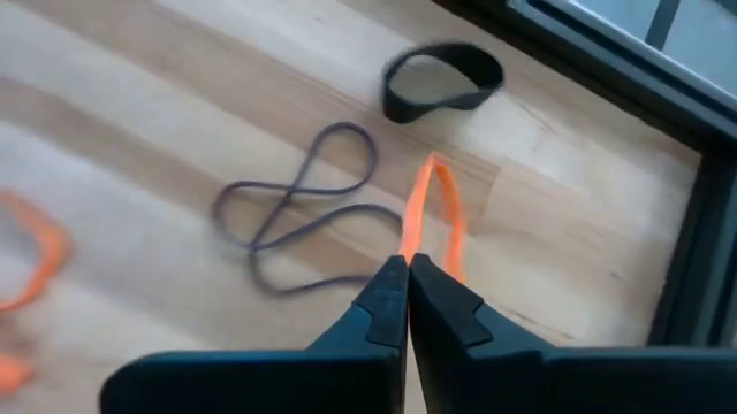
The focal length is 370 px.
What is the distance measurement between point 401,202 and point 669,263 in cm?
14.1

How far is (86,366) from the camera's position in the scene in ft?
0.454

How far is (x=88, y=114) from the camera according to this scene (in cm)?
15.1

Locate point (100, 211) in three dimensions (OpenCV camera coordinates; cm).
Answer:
(-10.9, 0.1, 14.7)

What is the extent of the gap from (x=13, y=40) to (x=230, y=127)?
0.091m

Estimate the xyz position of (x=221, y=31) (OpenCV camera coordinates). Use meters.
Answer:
(-0.069, -0.078, 0.166)

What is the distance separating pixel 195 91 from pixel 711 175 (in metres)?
0.256

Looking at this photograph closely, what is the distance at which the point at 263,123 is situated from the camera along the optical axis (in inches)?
6.42

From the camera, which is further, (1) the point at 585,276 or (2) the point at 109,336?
(1) the point at 585,276

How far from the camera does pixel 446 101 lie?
16.4 centimetres

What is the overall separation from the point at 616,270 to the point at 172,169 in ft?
0.686

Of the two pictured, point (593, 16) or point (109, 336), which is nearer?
point (109, 336)

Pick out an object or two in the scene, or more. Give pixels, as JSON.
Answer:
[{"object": "thin orange rubber band", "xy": [430, 216]}, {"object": "thick black band", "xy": [442, 82]}]

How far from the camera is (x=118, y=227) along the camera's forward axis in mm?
147

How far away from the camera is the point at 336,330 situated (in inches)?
2.45

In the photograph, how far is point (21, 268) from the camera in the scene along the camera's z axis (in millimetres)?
139

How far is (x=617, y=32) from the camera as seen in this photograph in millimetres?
181

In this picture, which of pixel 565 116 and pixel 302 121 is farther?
pixel 565 116
